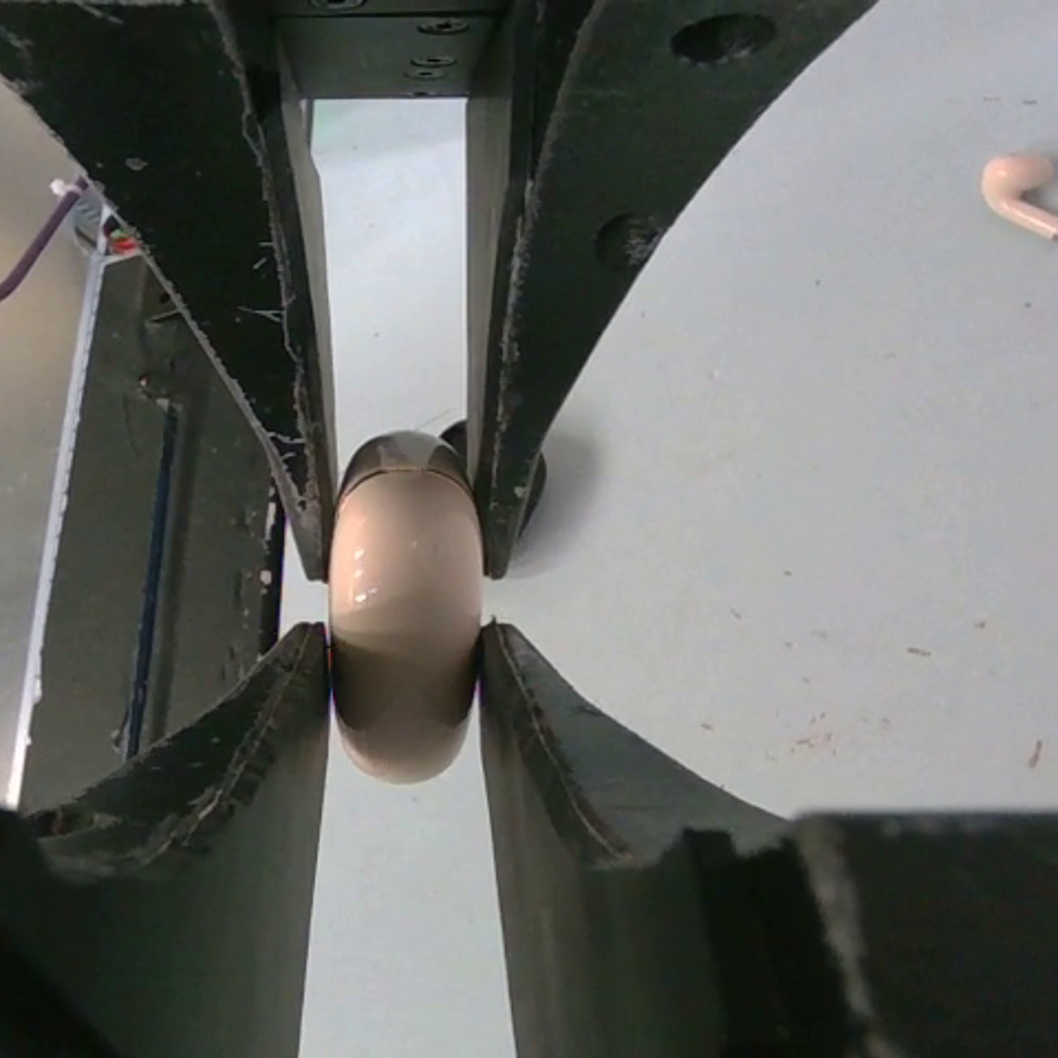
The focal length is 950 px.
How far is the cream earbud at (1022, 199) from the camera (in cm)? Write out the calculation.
Real size ≈ 2.4 cm
Opposite edges: (1011, 155), (1030, 229)
Size in pixels = √((1030 - 1011)² + (229 - 155)²) = 76 px
Distance from the camera = focal length × real size / size in pixels = 950 × 2.4 / 76 = 30.0 cm
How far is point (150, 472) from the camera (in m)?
0.42
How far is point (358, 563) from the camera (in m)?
0.13
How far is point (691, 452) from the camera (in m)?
0.32
